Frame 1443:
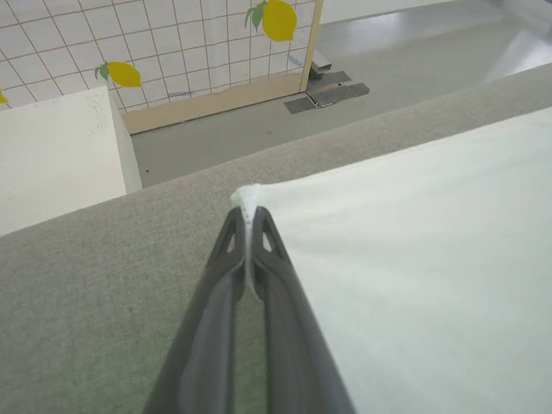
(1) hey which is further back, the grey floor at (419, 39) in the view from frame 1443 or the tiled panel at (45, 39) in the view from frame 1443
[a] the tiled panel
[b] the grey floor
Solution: [b] the grey floor
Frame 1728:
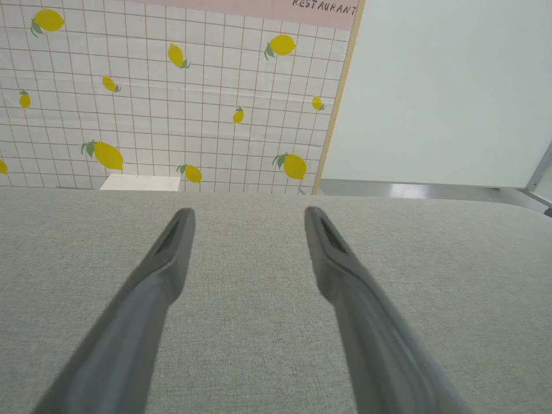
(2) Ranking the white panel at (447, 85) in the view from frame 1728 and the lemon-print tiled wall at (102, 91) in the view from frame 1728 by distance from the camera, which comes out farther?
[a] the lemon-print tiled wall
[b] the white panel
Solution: [b] the white panel
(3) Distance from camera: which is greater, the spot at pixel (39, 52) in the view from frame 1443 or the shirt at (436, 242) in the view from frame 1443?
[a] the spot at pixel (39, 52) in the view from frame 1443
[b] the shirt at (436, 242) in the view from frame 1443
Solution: [a] the spot at pixel (39, 52) in the view from frame 1443
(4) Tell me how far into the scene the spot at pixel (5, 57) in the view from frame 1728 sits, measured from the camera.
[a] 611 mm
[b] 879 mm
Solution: [a] 611 mm
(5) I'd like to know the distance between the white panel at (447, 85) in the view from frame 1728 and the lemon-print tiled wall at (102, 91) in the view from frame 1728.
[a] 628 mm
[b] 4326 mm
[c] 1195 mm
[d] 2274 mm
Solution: [c] 1195 mm
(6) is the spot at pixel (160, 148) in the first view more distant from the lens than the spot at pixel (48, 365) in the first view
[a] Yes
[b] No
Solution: [a] Yes
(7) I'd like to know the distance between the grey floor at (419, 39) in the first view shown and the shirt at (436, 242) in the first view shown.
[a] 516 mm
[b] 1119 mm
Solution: [b] 1119 mm
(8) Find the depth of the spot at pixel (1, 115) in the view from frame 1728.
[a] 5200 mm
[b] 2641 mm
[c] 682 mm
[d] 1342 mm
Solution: [c] 682 mm
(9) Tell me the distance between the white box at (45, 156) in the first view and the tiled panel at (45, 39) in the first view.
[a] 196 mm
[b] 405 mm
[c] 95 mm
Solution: [a] 196 mm
